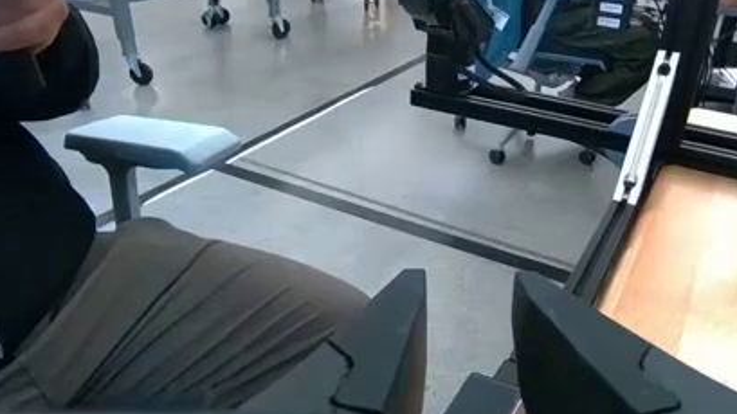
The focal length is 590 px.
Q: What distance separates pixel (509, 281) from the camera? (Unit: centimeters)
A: Approximately 167.5 centimeters.
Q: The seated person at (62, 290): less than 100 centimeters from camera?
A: Yes.
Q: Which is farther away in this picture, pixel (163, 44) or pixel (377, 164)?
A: Pixel (163, 44).
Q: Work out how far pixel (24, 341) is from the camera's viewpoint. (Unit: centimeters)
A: Approximately 58.3 centimeters.
